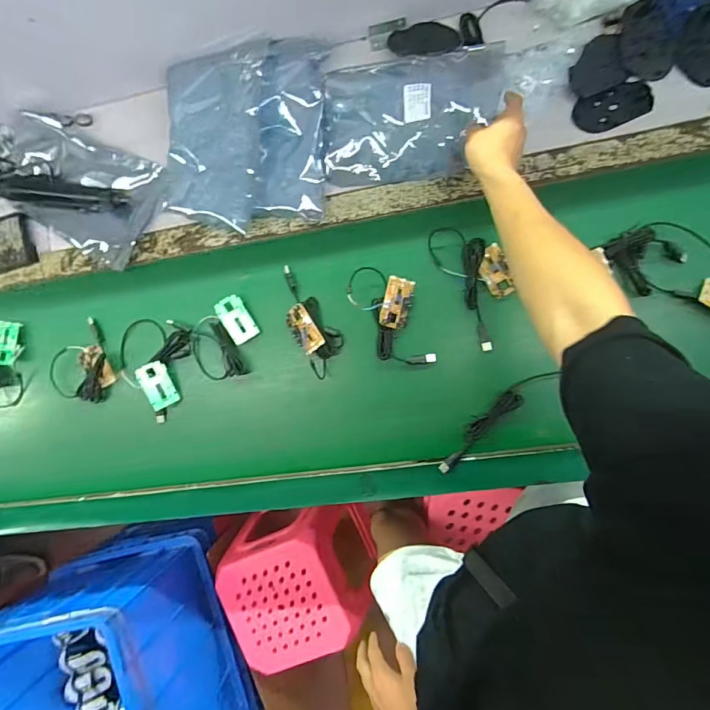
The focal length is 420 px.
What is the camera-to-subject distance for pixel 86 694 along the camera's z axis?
1139mm

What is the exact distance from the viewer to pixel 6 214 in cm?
79.3

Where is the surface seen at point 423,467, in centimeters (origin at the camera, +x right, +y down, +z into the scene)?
(11.3, 18.7, 69.3)

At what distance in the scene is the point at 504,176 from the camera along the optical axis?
1.627 feet

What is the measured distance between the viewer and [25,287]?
0.794 m

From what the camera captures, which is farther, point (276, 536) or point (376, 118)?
point (276, 536)

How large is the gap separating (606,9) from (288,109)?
511mm

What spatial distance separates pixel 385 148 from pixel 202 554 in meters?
1.105

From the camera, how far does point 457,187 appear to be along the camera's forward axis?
0.678m

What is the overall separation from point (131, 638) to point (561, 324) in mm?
1024

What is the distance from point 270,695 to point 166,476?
689 mm

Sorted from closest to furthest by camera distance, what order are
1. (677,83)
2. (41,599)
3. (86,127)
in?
(677,83)
(86,127)
(41,599)

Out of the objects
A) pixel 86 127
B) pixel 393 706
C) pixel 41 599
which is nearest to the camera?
pixel 393 706

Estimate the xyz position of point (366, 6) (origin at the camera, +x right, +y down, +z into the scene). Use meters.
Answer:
(0.021, -0.638, 0.766)

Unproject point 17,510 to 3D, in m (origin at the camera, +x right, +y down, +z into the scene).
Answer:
(-0.695, 0.320, 0.861)

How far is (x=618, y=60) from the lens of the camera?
66.8 centimetres

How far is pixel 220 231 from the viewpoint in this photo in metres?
0.730

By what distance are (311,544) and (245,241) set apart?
2.404 feet

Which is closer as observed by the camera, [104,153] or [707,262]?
[707,262]

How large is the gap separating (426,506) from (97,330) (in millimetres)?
798

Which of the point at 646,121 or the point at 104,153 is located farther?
the point at 104,153

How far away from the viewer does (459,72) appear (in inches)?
25.61

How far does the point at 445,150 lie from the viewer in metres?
0.651
